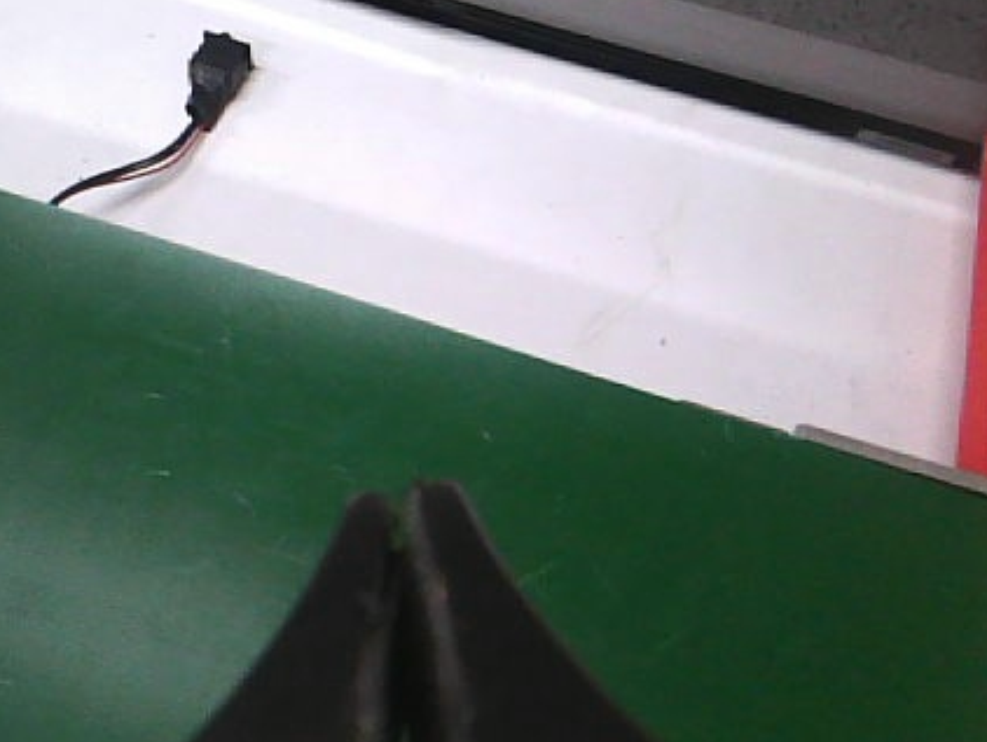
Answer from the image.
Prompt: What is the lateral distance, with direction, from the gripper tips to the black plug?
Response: left: 68 mm

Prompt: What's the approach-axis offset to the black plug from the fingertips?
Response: roughly 353 mm

